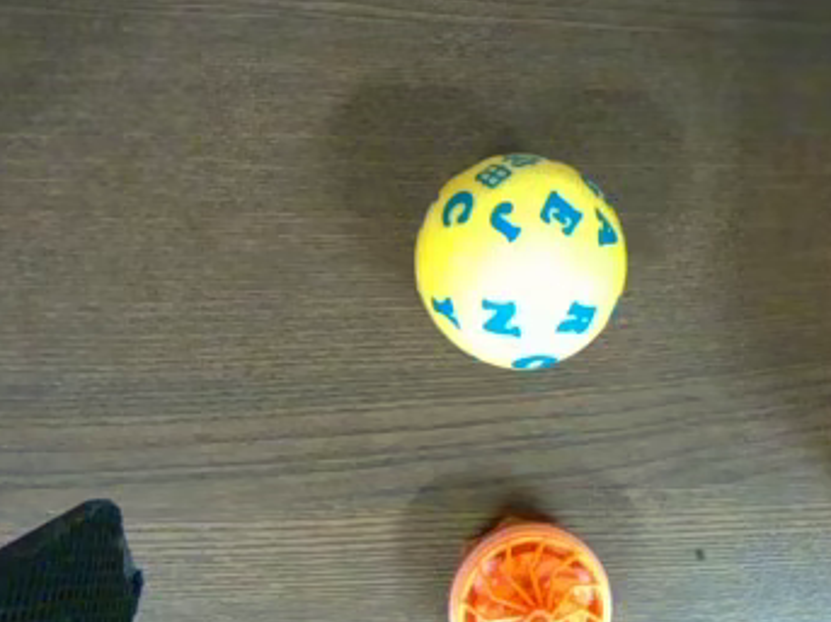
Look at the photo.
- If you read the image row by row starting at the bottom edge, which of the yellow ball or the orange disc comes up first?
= the orange disc
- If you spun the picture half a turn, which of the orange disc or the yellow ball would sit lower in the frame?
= the yellow ball
